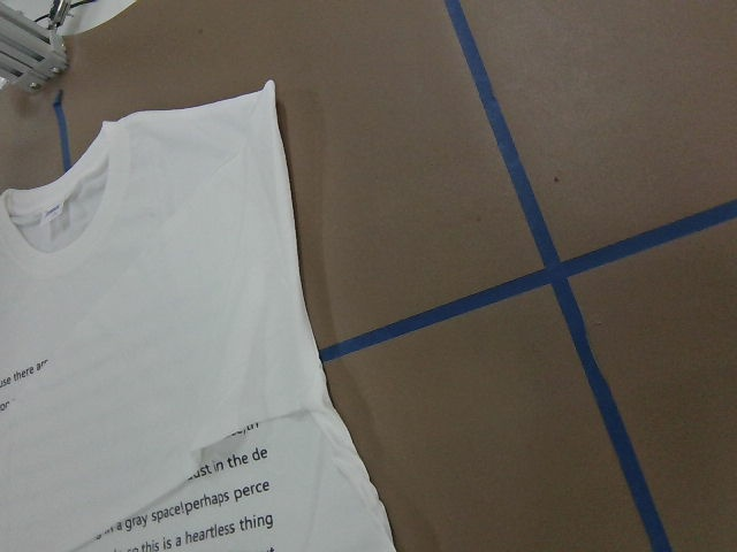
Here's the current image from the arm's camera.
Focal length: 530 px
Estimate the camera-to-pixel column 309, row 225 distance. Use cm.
roughly 41.0 cm
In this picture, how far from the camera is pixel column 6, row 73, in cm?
roughly 53.5 cm
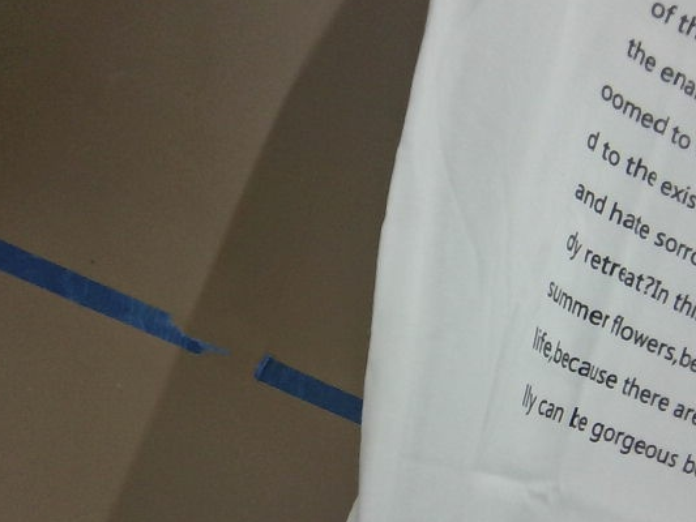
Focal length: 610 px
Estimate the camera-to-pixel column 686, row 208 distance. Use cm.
roughly 26.9 cm
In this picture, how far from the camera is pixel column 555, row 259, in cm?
roughly 24.8 cm
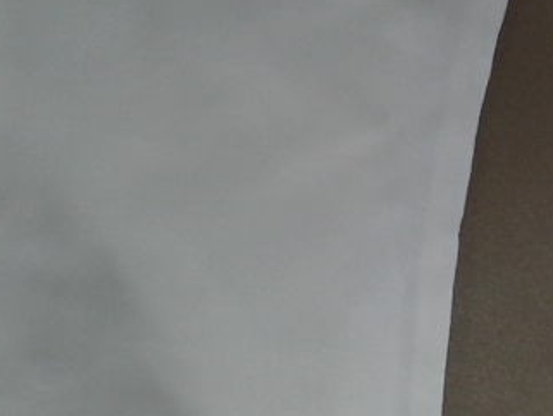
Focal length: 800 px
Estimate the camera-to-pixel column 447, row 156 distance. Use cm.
roughly 22.2 cm
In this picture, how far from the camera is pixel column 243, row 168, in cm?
roughly 21.1 cm
